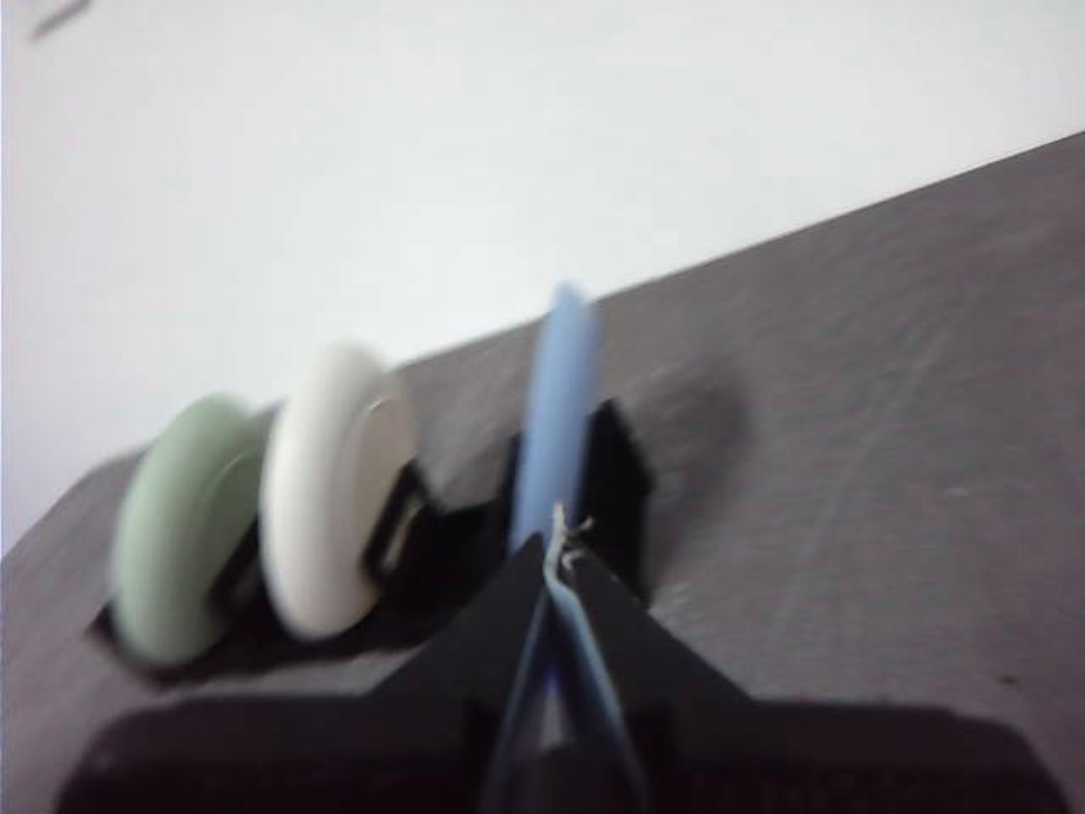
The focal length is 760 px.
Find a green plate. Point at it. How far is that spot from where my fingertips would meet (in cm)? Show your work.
Where the fingertips would meet: at (555, 551), depth ≈ 13.4 cm
Green plate: at (178, 528), depth ≈ 48.9 cm
Forward = object depth − fingertip depth = 48.9 − 13.4 = 35.5 cm
Right of the fingertips ≈ -24.0 cm
Down from the fingertips ≈ 5.3 cm
Straight-line distance = √(forward² + right² + down²) = √(35.5² + (-24.0)² + 5.3²) = 43.2 cm
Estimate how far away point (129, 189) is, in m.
0.84
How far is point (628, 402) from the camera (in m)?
0.64
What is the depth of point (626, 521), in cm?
47.6
